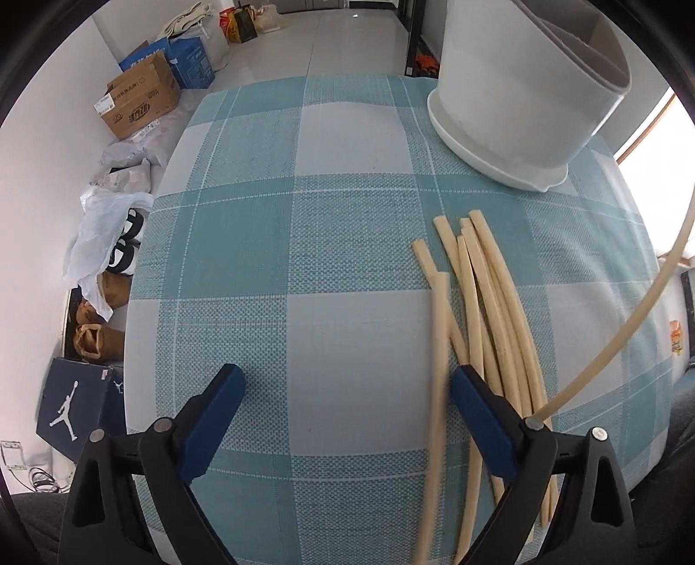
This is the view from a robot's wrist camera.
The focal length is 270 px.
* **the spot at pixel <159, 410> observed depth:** 10.6 centimetres.
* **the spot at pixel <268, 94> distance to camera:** 16.9 centimetres.
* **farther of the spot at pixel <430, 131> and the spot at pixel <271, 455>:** The spot at pixel <430, 131>.
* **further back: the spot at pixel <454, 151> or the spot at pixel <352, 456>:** The spot at pixel <454, 151>.
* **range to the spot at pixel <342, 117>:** 15.8 centimetres.
